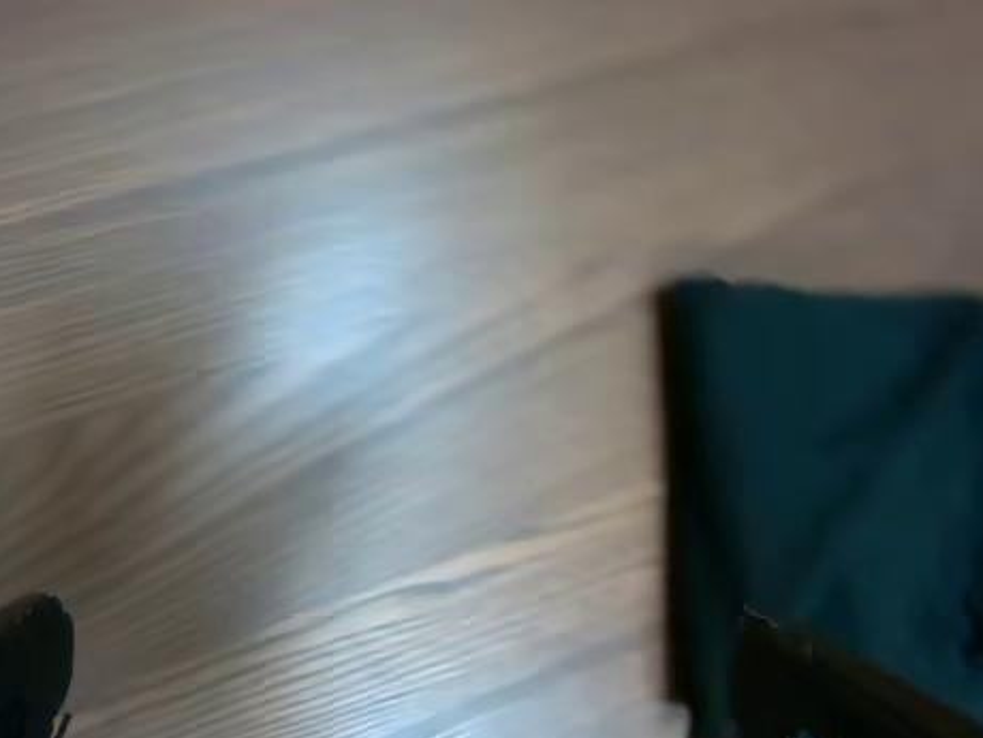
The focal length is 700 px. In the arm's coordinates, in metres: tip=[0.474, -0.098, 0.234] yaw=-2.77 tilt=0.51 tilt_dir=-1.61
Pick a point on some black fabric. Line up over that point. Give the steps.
Black fabric: pixel (864, 407)
Spot straight below the gripper: (292, 458)
Gap right in the picture ≈ 0.317 m
Gap up in the picture ≈ 0.027 m
Picture right, in the arm's axes = (cos(yaw), sin(yaw)) = (cos(-2.77), sin(-2.77)) = (-0.932, -0.363)
Picture up, in the arm's axes = (-sin(yaw), cos(yaw)) = (0.363, -0.932)
Move = gap right * picture right + gap up * picture up = 0.317 * (-0.932, -0.363) + 0.027 * (0.363, -0.932) = (-0.286, -0.140) m
Target = tip + move = (0.474, -0.098) + (-0.286, -0.140) = (0.188, -0.238) m
Distance to move = sqrt((-0.286)^2 + (-0.140)^2) = 0.318 m
Lined up to begin with (within 0.02 m)? 0.318 >= 0.02, so no
